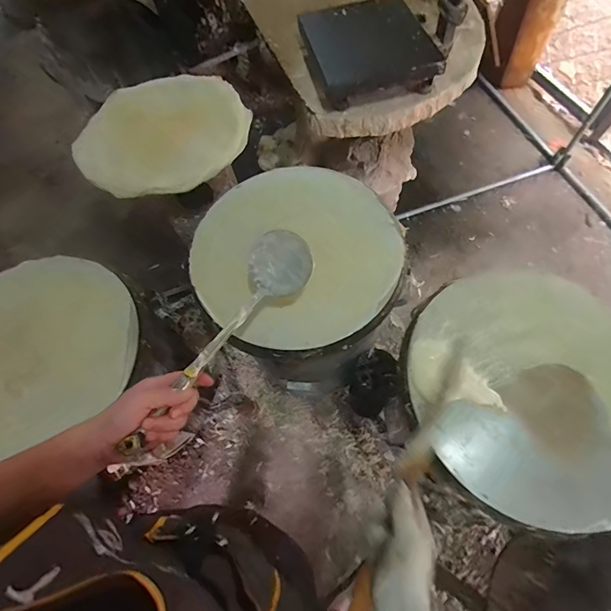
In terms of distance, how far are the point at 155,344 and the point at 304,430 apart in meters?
0.727

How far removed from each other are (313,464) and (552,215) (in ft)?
4.919

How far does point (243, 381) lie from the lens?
4.776ft

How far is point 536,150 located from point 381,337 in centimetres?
133.6

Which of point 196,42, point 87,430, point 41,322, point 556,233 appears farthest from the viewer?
point 196,42

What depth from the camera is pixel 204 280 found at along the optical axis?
77.4 centimetres

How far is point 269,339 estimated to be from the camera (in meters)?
0.648

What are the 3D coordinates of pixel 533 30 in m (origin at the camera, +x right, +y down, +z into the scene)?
(1.263, -1.527, 2.007)

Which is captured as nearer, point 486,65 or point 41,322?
point 41,322

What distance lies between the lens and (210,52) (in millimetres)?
2076

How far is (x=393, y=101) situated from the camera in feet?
3.318

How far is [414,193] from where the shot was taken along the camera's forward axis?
1.802m

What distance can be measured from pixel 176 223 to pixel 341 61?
0.710m

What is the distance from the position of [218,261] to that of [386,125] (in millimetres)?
619

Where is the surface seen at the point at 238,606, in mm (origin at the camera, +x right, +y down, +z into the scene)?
(-72, 320, 422)

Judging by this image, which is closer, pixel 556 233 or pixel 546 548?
pixel 546 548

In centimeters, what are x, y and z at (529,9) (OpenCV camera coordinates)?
(120.5, -158.8, 193.9)

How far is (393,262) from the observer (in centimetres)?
68.5

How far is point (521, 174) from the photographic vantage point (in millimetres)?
1820

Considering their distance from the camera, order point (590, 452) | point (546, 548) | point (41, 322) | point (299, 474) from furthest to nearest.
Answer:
point (299, 474) > point (41, 322) > point (546, 548) > point (590, 452)

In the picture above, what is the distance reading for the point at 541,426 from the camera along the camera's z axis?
1.837 feet

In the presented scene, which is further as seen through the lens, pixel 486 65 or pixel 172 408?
pixel 486 65

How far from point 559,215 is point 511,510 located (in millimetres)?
1609
